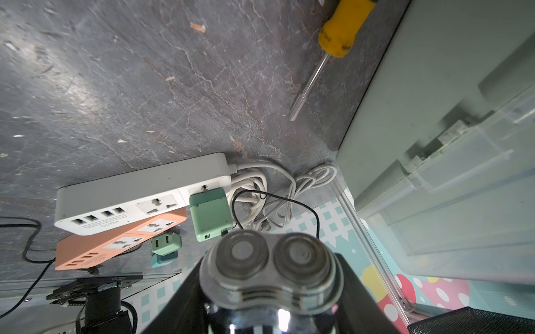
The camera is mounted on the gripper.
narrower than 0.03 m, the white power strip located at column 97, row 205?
No
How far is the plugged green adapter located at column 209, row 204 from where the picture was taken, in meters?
Depth: 0.213 m.
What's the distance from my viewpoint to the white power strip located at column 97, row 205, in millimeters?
Somewhere near 171 mm.
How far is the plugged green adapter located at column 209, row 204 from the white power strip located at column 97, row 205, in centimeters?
9.9 cm or so.
